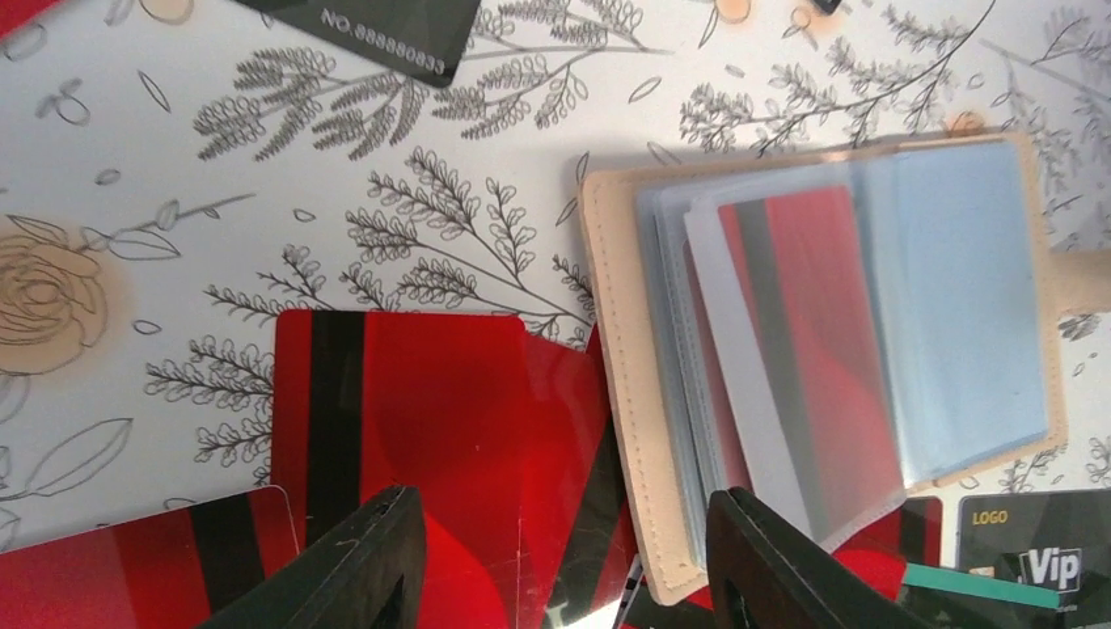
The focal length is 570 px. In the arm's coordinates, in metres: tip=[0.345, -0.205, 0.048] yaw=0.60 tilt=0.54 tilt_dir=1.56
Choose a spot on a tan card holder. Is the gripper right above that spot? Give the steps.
Tan card holder: pixel (1074, 274)
Going straight down, the gripper lands at: (513, 460)
Error right in the image ≈ 0.196 m
Error up in the image ≈ 0.046 m
Image right, in the arm's axes = (cos(yaw), sin(yaw)) = (cos(0.60), sin(0.60)) = (0.825, 0.565)
Image up, in the arm's axes = (-sin(yaw), cos(yaw)) = (-0.565, 0.825)
Move = error right · image right + error up · image up = 0.196 · (0.825, 0.565) + 0.046 · (-0.565, 0.825) = (0.136, 0.149) m
Goal = tip + move = (0.345, -0.205) + (0.136, 0.149) = (0.481, -0.056) m
Distance to move = √(0.136² + 0.149²) = 0.202 m
Lined up (within 0.02 m)? 0.202 ≥ 0.02, so no
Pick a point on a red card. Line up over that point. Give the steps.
Red card: pixel (438, 402)
Going straight down, the gripper lands at: (513, 460)
Error right in the image ≈ -0.017 m
Error up in the image ≈ 0.014 m
Image right, in the arm's axes = (cos(yaw), sin(yaw)) = (cos(0.60), sin(0.60)) = (0.825, 0.565)
Image up, in the arm's axes = (-sin(yaw), cos(yaw)) = (-0.565, 0.825)
Move = error right · image right + error up · image up = -0.017 · (0.825, 0.565) + 0.014 · (-0.565, 0.825) = (-0.022, 0.002) m
Goal = tip + move = (0.345, -0.205) + (-0.022, 0.002) = (0.323, -0.203) m
Distance to move = √((-0.022)² + 0.002²) = 0.022 m
Already lined up (within 0.02 m)? 0.022 ≥ 0.02, so no
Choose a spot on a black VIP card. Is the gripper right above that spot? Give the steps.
Black VIP card: pixel (410, 33)
Going straight down, the gripper lands at: (513, 460)
Error right in the image ≈ -0.023 m
Error up in the image ≈ 0.098 m
Image right, in the arm's axes = (cos(yaw), sin(yaw)) = (cos(0.60), sin(0.60)) = (0.825, 0.565)
Image up, in the arm's axes = (-sin(yaw), cos(yaw)) = (-0.565, 0.825)
Move = error right · image right + error up · image up = -0.023 · (0.825, 0.565) + 0.098 · (-0.565, 0.825) = (-0.074, 0.068) m
Goal = tip + move = (0.345, -0.205) + (-0.074, 0.068) = (0.271, -0.137) m
Distance to move = √((-0.074)² + 0.068²) = 0.100 m
Lined up (within 0.02 m)? 0.100 ≥ 0.02, so no
